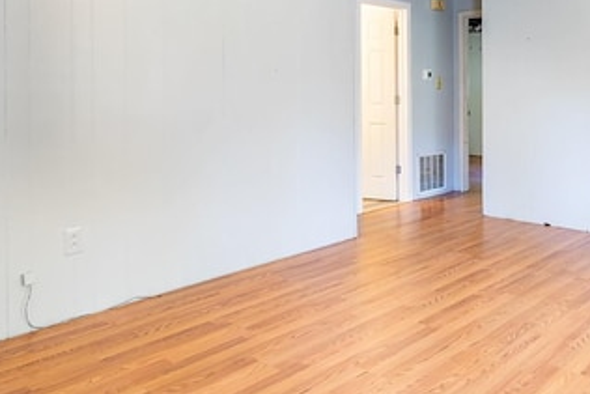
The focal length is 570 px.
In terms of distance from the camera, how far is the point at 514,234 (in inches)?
184

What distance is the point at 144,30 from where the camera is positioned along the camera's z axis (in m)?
3.36

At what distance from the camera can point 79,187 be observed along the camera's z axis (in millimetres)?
3233

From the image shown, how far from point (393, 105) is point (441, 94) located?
29.5 inches

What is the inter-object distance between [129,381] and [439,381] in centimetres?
130

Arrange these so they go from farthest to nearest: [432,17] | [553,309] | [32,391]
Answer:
1. [432,17]
2. [553,309]
3. [32,391]

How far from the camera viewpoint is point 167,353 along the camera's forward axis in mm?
2823

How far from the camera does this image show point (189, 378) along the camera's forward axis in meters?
2.58

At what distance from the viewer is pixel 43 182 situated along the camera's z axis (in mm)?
3119

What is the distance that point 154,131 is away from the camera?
347 cm

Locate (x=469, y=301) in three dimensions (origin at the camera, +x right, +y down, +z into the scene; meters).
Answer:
(1.02, 0.60, 3.24)

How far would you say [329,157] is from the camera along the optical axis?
14.8 ft

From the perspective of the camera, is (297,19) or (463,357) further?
(297,19)

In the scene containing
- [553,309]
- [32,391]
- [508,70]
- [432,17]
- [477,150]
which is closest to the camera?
[32,391]

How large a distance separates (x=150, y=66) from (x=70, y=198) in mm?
862

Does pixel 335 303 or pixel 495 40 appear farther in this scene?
pixel 495 40

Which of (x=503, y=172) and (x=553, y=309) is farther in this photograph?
(x=503, y=172)

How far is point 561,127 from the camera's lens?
15.6 feet

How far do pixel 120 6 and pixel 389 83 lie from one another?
3452 mm

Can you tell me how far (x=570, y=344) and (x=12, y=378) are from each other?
250 centimetres

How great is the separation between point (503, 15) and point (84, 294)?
13.6ft

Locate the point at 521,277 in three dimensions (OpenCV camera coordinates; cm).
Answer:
(148, 52, 359)

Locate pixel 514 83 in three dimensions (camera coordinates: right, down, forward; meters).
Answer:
(2.05, -1.06, 5.03)
